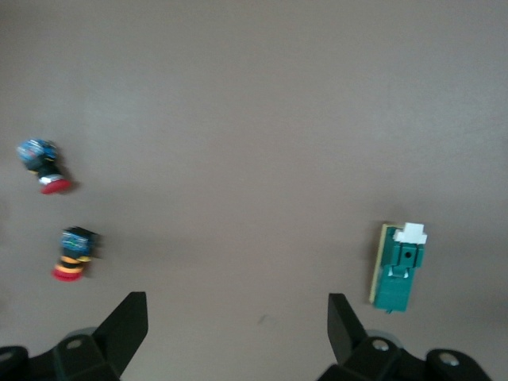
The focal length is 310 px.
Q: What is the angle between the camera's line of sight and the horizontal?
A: 83 degrees.
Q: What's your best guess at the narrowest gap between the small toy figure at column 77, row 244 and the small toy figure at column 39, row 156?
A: 54 mm.
